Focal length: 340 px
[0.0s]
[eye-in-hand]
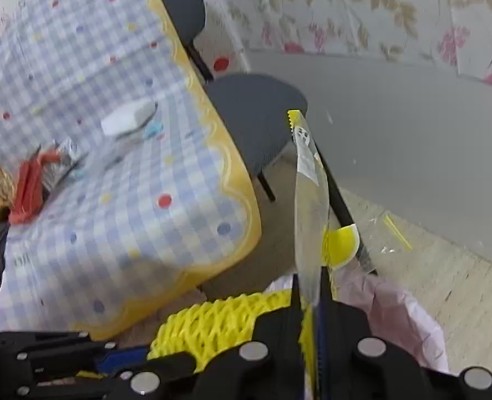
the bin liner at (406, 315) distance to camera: 334 mm
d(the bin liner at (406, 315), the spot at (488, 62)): 360 mm
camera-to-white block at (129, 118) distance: 544 mm
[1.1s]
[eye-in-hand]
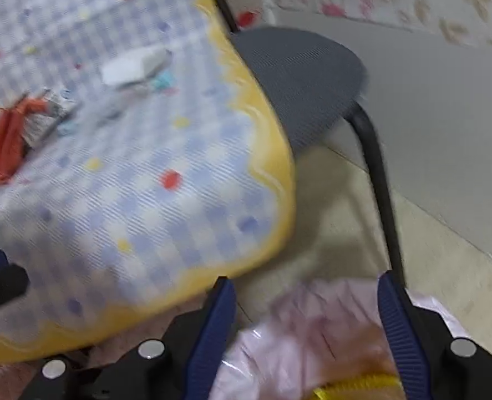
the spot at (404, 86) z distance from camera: 553 mm
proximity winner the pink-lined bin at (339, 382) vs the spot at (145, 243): The spot at (145, 243)
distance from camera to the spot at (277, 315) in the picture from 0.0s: 96 mm
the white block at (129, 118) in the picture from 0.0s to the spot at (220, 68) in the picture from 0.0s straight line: 501 mm
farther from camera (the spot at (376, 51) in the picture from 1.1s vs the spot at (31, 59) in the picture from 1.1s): The spot at (376, 51) in the picture from 1.1s
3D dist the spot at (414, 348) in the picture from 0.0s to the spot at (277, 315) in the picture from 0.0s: 311 mm
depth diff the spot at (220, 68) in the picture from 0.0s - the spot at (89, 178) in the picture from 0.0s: 490 mm
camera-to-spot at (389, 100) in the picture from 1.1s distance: 613 mm
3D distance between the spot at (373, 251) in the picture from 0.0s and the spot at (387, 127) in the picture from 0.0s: 294 mm
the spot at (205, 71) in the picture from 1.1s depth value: 388 mm
